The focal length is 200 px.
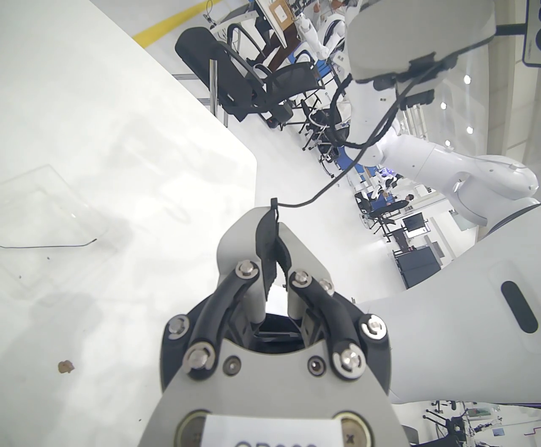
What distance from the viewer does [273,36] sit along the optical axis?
182.1 cm

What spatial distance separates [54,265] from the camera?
0.193 metres

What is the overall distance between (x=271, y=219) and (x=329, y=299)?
0.057m

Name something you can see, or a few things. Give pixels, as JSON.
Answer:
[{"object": "clear sheet", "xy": [51, 190]}]

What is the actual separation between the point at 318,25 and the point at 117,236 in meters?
2.790

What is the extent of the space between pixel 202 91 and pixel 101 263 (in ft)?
5.975

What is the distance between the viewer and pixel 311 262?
0.321 ft

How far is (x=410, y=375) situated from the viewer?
13.80 inches

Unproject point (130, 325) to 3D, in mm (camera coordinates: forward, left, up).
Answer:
(229, 170, -119)

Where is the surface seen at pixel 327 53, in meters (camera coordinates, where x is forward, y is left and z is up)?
(1.930, -0.522, 1.696)

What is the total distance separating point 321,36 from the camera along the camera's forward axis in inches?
77.50

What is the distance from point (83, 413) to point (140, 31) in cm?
223.8

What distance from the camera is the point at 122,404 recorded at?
192 millimetres

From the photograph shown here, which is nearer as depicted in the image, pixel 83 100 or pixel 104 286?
pixel 104 286

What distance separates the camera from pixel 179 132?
41.7cm

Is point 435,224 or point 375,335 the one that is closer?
point 375,335

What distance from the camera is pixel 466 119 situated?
4178 millimetres

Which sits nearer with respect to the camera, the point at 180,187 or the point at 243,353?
the point at 243,353
